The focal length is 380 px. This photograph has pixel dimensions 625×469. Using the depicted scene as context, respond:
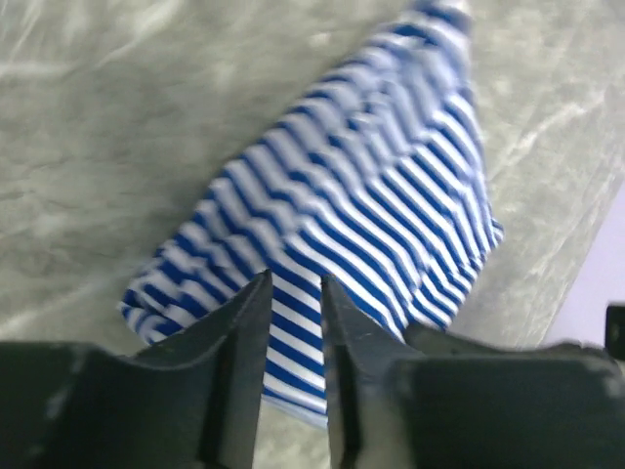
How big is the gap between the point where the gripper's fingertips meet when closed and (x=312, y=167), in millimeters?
51

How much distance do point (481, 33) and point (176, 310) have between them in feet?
0.729

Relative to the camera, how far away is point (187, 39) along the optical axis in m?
0.124

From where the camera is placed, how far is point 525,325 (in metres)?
0.500

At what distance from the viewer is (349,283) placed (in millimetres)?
193

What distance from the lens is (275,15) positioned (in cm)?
13.9

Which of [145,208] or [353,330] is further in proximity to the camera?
[145,208]

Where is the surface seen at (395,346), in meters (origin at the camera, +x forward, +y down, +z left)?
(0.081, 0.023, -0.018)

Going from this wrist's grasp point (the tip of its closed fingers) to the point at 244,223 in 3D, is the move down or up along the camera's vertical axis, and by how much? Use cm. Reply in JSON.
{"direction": "up", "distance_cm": 2.3}

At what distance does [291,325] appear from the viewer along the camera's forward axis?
0.179m

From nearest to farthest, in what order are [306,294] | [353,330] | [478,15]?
1. [353,330]
2. [306,294]
3. [478,15]

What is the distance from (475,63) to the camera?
226 mm

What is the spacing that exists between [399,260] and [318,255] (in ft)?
0.190

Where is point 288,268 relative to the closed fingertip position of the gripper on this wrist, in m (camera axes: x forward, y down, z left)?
(0.022, -0.004, 0.004)

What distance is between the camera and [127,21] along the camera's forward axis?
11.2cm

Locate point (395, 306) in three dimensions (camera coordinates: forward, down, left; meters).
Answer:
(0.227, 0.041, -0.050)

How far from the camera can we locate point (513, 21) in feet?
0.769

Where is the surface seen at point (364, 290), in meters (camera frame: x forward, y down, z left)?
(0.201, 0.028, -0.028)

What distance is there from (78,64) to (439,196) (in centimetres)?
18.1

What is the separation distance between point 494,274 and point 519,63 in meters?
0.189

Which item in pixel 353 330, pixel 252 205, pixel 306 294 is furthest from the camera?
pixel 306 294

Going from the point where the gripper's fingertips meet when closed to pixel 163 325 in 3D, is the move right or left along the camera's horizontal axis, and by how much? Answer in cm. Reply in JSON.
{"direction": "left", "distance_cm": 5.0}

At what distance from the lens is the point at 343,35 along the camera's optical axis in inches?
6.33

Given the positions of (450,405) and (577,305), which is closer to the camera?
(450,405)

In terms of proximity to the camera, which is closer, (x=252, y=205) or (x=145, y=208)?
(x=145, y=208)

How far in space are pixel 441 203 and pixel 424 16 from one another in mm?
98

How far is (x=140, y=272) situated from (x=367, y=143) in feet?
0.368
